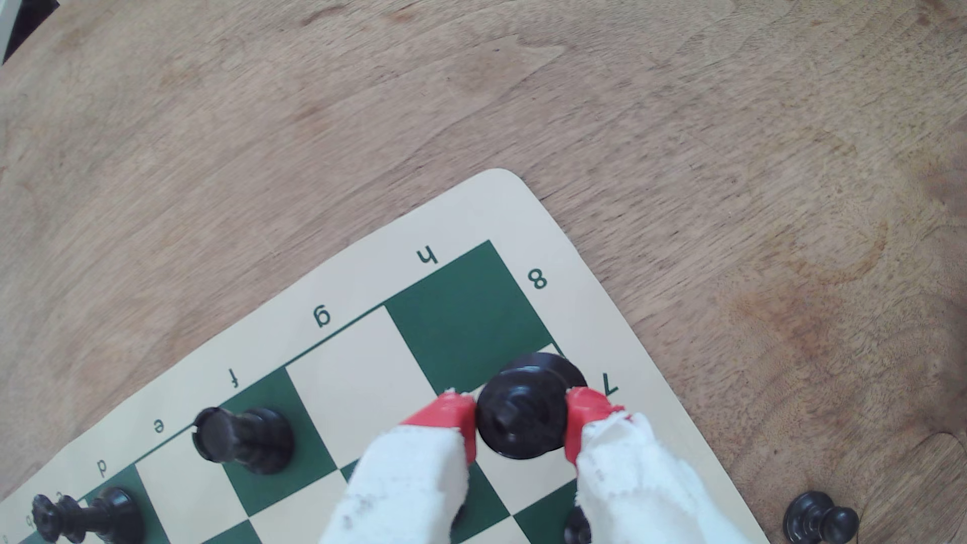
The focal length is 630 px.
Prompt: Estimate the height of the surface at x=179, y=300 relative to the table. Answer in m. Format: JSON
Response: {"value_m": 0.000}

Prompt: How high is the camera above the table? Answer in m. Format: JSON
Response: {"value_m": 0.180}

